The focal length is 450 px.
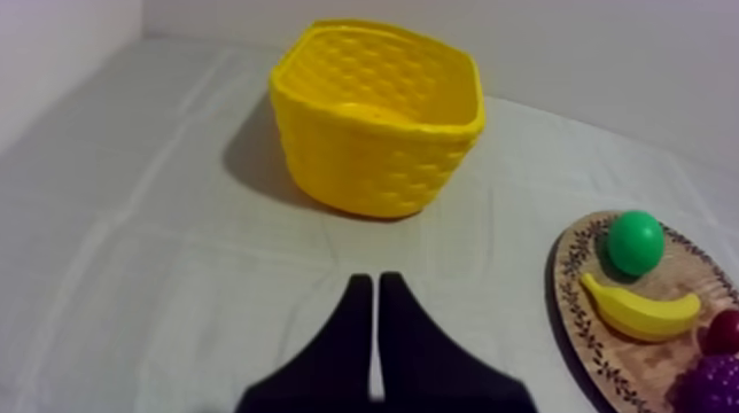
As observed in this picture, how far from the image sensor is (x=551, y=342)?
342mm

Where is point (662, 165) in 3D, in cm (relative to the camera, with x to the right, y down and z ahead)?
(52.6, -7.4, 66.7)

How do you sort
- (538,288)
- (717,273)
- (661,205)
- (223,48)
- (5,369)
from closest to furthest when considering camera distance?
(5,369)
(538,288)
(717,273)
(661,205)
(223,48)

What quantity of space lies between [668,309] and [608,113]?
1.476ft

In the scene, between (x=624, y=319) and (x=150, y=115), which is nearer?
(x=624, y=319)

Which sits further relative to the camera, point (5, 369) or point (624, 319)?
point (624, 319)

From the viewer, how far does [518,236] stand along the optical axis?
0.443m

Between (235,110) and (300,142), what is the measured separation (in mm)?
205

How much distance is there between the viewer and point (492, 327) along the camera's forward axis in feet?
1.135

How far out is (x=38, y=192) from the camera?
0.362 meters

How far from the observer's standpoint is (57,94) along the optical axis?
1.548 feet

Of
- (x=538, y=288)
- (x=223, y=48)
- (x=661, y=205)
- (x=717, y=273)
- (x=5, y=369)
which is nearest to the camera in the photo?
(x=5, y=369)

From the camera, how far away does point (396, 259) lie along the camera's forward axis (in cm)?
38.8

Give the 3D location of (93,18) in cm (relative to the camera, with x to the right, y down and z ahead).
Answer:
(-39.8, -27.2, 50.7)

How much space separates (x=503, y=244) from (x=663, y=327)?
0.184 metres

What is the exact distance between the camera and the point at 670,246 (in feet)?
1.529

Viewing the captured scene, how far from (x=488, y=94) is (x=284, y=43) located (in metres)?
0.343

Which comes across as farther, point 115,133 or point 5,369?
point 115,133

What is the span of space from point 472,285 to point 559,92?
452mm

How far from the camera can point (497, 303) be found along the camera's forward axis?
1.206ft

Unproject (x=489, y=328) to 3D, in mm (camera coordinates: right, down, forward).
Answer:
(98, 100, 345)

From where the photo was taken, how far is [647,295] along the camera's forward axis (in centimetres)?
39.9

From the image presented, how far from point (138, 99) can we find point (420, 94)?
373 mm
